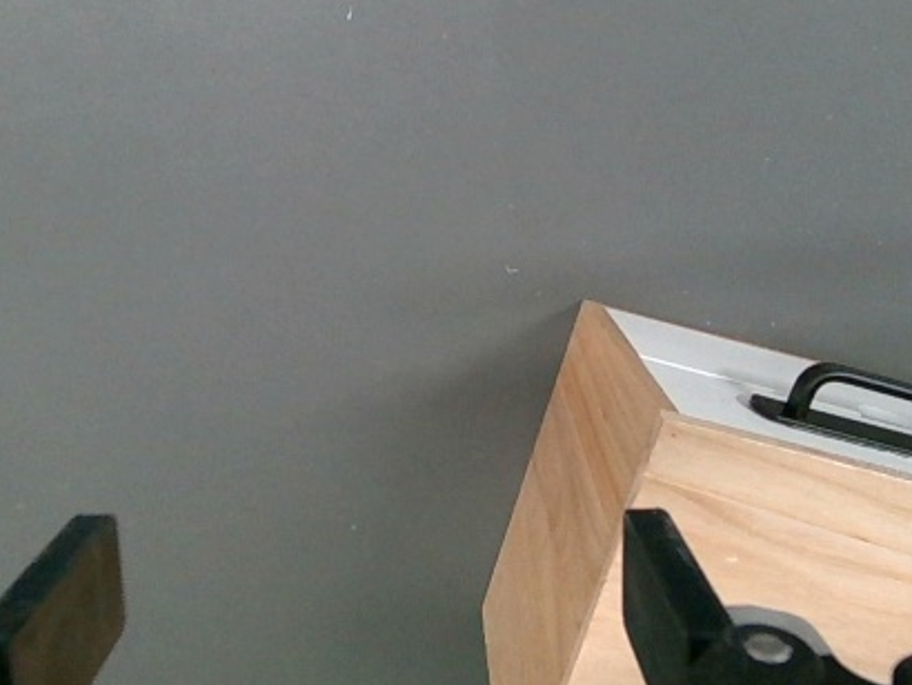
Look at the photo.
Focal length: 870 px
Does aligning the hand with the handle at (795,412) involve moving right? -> yes
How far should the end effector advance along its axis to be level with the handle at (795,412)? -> approximately 28.6cm
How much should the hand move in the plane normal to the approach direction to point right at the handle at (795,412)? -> right 20.3cm, down 5.3cm
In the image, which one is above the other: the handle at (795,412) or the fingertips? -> the handle at (795,412)
